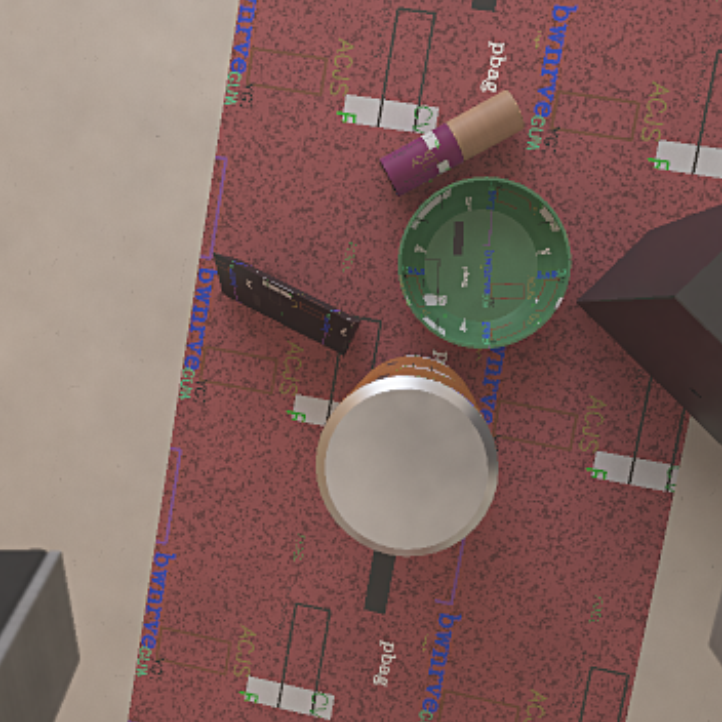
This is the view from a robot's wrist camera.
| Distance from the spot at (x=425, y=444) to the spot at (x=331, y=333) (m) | 0.117 m |
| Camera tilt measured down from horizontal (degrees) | 83 degrees |
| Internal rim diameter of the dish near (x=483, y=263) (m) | 0.080 m |
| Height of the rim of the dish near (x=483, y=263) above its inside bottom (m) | 0.019 m |
